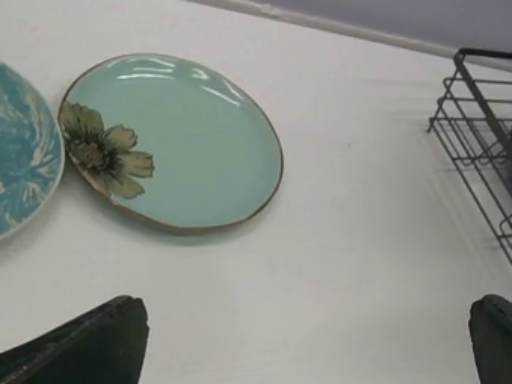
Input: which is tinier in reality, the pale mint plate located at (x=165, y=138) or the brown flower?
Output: the brown flower
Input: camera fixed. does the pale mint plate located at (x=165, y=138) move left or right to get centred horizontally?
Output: right
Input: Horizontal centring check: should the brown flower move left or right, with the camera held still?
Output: right
